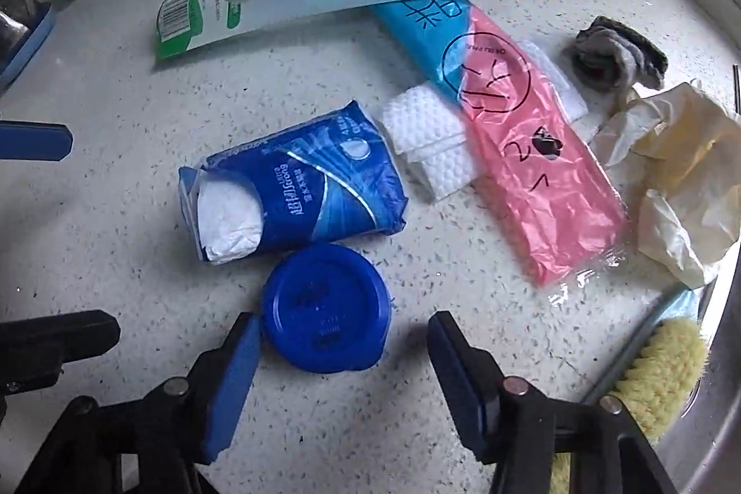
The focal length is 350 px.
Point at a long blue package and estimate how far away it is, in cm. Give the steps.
Location: (321, 179)
Endpoints: (193, 236), (392, 160)
Size in the image = √((392 − 193)² + (236 − 160)²) = 213 px
Physical size ≈ 7.1 cm
Distance from the camera = focal length × physical size / size in the image = 350 × 7.1 / 213 = 11.7 cm
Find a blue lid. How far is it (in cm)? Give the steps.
Location: (325, 299)
Endpoints: (319, 245), (333, 372)
Size in the image = √((333 − 319)² + (372 − 245)²) = 128 px
Physical size ≈ 4.1 cm
Distance from the camera = focal length × physical size / size in the image = 350 × 4.1 / 128 = 11.2 cm
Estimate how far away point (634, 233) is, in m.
0.109
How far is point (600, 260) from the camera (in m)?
0.114
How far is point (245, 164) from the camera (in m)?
0.115
